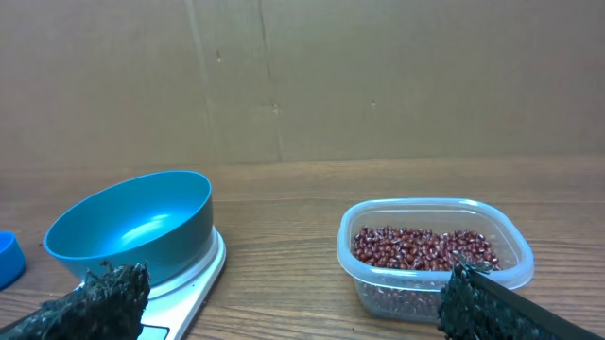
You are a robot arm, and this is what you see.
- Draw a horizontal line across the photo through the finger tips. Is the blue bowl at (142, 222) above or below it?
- Above.
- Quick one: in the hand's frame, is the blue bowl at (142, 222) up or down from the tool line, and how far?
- 16.0 cm down.
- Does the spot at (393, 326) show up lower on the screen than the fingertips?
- Yes.
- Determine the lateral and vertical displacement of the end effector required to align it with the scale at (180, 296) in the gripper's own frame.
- 12.5 cm to the left and 18.0 cm down.
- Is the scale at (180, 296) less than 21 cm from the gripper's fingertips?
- No.
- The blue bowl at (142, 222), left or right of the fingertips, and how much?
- 21.0 cm to the left.
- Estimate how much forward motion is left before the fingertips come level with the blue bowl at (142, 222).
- 26.3 cm.
